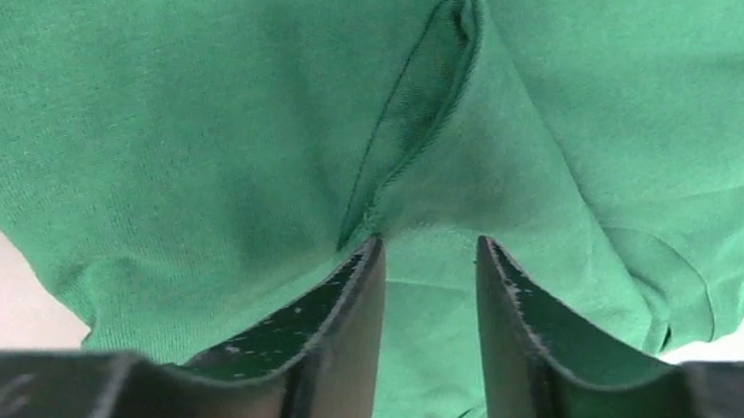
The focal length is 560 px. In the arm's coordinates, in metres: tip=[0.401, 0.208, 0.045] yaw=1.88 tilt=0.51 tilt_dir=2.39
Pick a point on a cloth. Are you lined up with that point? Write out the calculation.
Cloth: at (600, 50)
Spot straight below the gripper: (419, 235)
Error right in the picture ~ 0.065 m
Error up in the picture ~ 0.037 m
Picture right, in the arm's axes = (cos(yaw), sin(yaw)) = (cos(1.88), sin(1.88)) = (-0.304, 0.953)
Picture up, in the arm's axes = (-sin(yaw), cos(yaw)) = (-0.953, -0.304)
Move = error right * picture right + error up * picture up = 0.065 * (-0.304, 0.953) + 0.037 * (-0.953, -0.304) = (-0.055, 0.051) m
Goal = tip + move = (0.401, 0.208) + (-0.055, 0.051) = (0.346, 0.259) m
Distance to move = sqrt((-0.055)**2 + 0.051**2) = 0.075 m
Lined up (within 0.02 m)? 0.075 >= 0.02, so no
